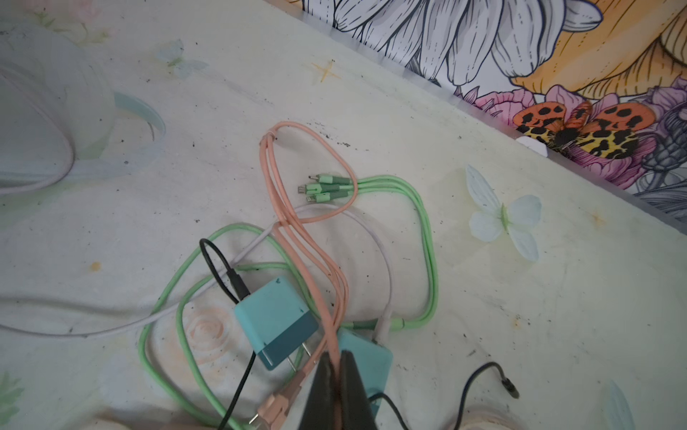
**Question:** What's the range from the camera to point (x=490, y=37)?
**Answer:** 273 mm

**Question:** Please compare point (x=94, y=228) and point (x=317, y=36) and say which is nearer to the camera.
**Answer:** point (x=94, y=228)

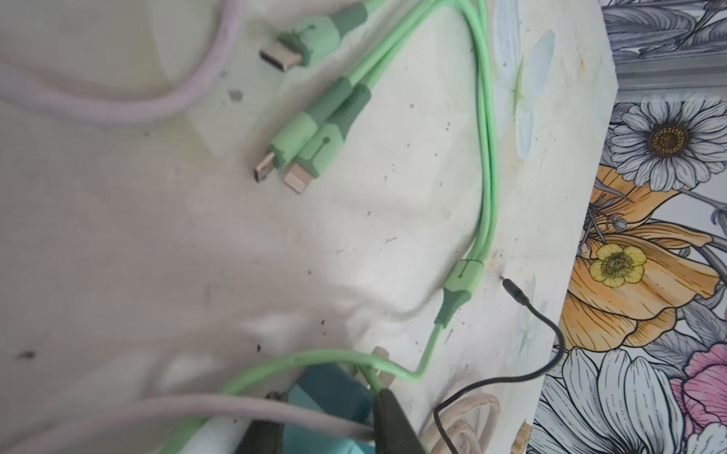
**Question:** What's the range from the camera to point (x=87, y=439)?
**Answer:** 66 mm

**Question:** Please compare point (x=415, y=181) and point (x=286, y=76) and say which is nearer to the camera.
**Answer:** point (x=286, y=76)

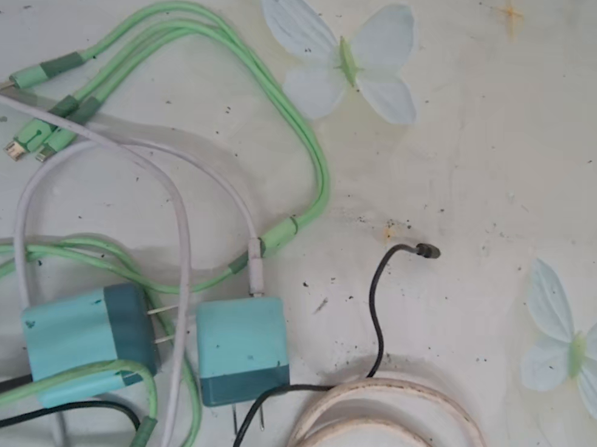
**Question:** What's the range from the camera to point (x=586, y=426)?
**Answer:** 249 mm

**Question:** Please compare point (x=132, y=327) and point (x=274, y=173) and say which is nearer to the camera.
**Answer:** point (x=132, y=327)

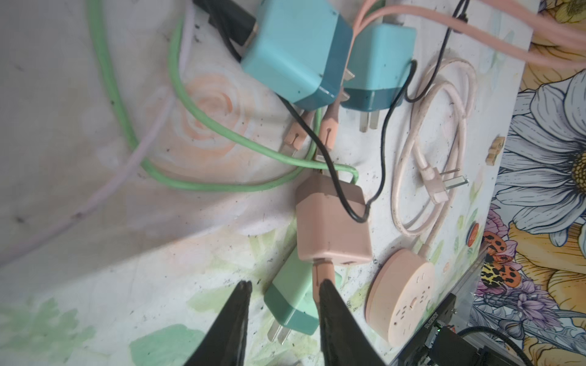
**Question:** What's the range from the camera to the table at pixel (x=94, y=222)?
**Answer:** 85 mm

